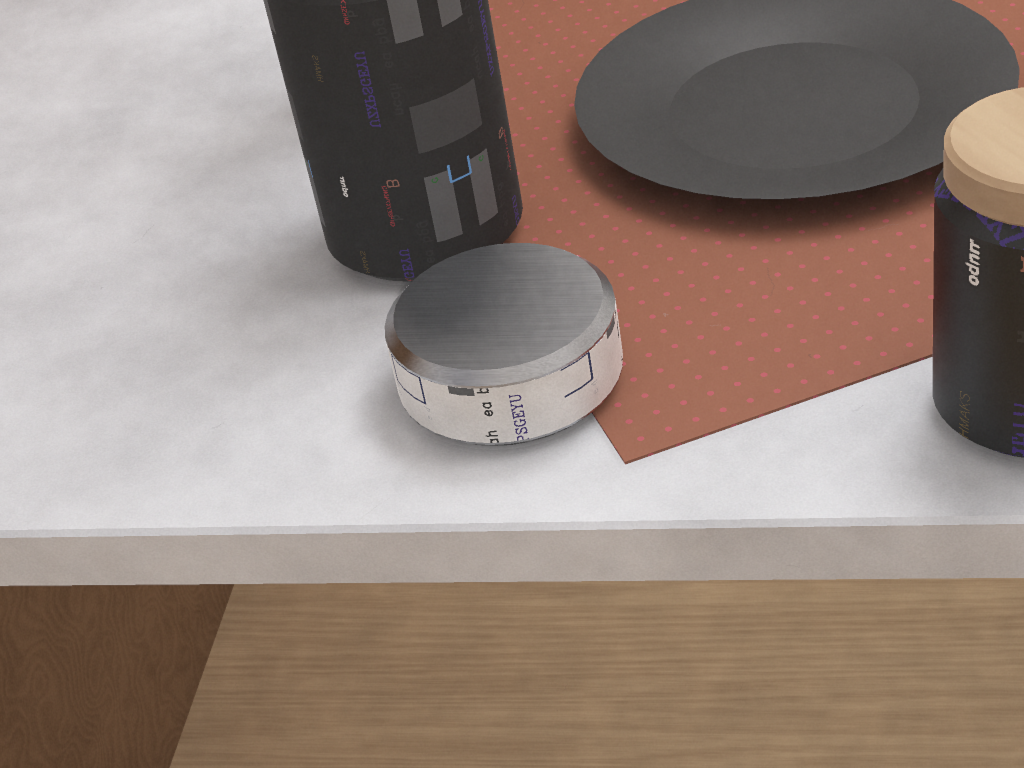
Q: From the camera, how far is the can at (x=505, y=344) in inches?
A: 23.4 inches.
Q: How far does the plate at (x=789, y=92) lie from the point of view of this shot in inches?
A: 30.0 inches.
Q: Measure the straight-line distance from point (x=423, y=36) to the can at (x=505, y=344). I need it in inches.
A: 4.8 inches.
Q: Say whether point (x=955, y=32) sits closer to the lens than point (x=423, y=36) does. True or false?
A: False.
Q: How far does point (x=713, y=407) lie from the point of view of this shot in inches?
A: 23.9 inches.
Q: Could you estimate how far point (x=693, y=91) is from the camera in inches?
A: 30.5 inches.
